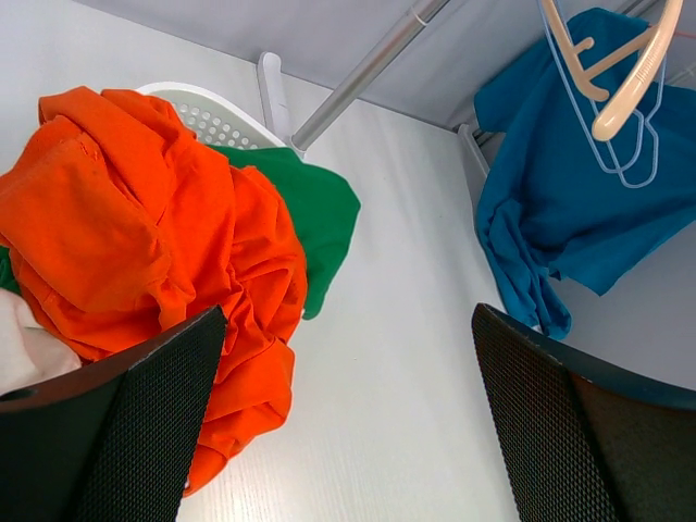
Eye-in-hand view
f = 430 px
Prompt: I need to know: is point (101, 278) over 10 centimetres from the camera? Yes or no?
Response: Yes

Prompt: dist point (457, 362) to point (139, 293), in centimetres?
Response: Approx. 46.8 centimetres

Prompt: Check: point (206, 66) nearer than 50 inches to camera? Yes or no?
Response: Yes

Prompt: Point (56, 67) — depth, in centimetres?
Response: Approx. 44.9 centimetres

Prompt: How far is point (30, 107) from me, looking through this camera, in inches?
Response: Approx. 16.3 inches

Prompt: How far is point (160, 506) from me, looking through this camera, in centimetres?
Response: Approx. 10.1 centimetres

